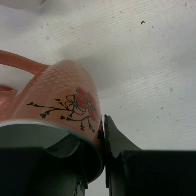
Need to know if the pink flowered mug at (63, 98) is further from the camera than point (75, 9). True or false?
False.
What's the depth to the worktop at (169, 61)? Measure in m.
I'd estimate 0.206 m.
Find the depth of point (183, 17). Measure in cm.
Somewhere near 18.7 cm.
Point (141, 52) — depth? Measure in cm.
That's 20.5 cm.
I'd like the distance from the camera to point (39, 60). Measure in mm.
221 mm, roughly.
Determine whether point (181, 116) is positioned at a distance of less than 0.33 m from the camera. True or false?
True.
